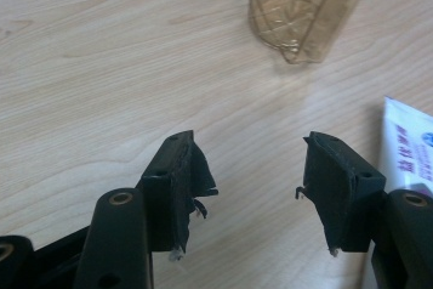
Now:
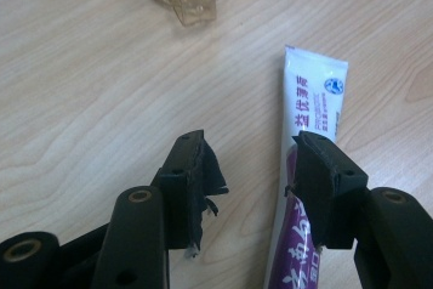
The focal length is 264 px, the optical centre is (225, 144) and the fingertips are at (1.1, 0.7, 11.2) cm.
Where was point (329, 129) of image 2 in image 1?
out of view
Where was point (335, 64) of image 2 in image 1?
[432, 121]
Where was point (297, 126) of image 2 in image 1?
[401, 171]
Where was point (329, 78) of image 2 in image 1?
[426, 132]
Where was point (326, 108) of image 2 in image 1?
[428, 159]
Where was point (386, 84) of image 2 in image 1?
out of view
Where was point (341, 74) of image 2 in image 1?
out of view
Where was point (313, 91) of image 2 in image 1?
[413, 141]
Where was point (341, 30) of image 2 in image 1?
out of view
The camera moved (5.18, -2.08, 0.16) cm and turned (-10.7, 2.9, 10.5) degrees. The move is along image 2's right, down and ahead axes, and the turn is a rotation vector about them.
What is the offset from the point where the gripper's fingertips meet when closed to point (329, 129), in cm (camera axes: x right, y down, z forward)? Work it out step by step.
In image 1: out of view, so can't triangulate
Depth by eye ≈ 15.6 cm
Right of the camera = (x - centre x) * depth / focal length = (329 - 225) * 15.6 / 264 = 6.1 cm
Down from the camera = (y - centre y) * depth / focal length = (129 - 144) * 15.6 / 264 = -0.9 cm
From the fingertips = (right, down, depth) - fingertips = (6.1, -0.9, 15.6) - (1.1, 0.7, 11.2) = (5.0, -1.6, 4.4) cm
If I closed now, would that point be between the fingertips? no
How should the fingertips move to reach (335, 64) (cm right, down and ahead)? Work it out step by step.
In image 1: (432, 121)
Lens distortion: small
Without the rotation = (432, 121) rotated by (10.7, -2.9, -10.5) degrees = (408, 35)
Parallax in x = 408 - 335 = 73 px
Pixels from centre = 408 - 225 = 183 px
Depth = (focal length * move right - pixels from centre * move ahead) / parallax = (264 * 5.18 - 183 * 0.16) / 73 = (1367.52 - 29.28) / 73 = 1338.24 / 73 = 18.3 cm
Right of the camera = (x - centre x) * depth / focal length = (335 - 225) * 18.3 / 264 = 7.6 cm
Down from the camera = (y - centre y) * depth / focal length = (64 - 144) * 18.3 / 264 = -5.5 cm
From the fingertips = (right, down, depth) - fingertips = (7.6, -5.5, 18.3) - (1.1, 0.7, 11.2) = (6.5, -6.2, 7.1) cm
If I closed now, would that point be between the fingertips? no
